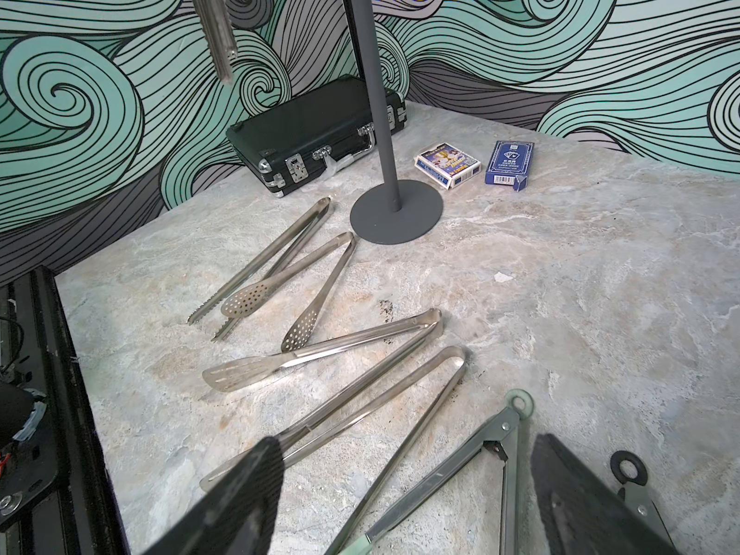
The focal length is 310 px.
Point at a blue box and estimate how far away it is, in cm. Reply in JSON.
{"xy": [511, 157], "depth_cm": 50.2}
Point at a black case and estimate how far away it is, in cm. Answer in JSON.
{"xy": [280, 141], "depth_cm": 54.3}
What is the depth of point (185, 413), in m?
0.326
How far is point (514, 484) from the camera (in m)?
0.238
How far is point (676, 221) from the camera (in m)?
0.397
